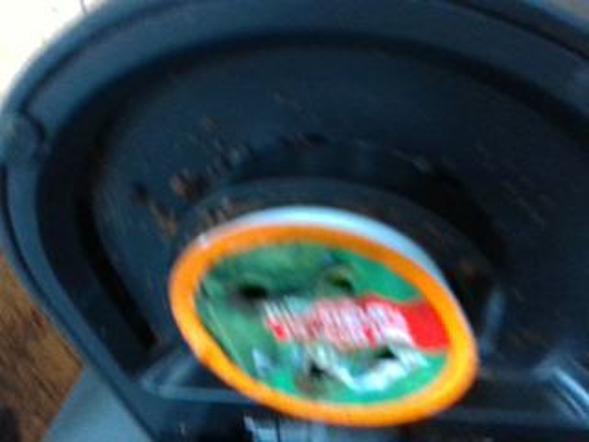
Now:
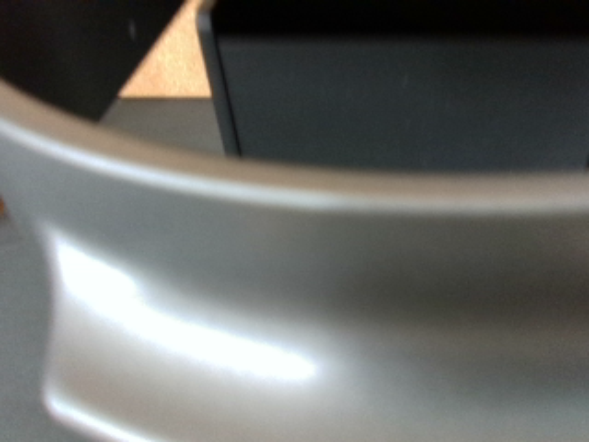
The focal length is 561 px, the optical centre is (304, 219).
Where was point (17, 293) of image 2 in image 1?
out of view
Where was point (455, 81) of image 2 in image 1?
out of view
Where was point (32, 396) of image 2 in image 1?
out of view
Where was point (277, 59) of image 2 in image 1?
out of view
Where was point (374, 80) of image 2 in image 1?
out of view
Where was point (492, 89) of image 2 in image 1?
out of view
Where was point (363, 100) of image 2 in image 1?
out of view
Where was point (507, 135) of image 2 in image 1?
out of view
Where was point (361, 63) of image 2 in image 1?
out of view
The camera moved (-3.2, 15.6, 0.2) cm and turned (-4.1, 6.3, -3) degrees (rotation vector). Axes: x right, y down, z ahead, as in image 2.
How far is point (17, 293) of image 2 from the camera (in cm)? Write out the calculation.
Same point in image 1: out of view, so can't triangulate
Depth by eye ≈ 40.2 cm
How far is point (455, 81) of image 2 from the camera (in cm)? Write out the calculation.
Same point in image 1: out of view, so can't triangulate
Depth by eye ≈ 15.7 cm
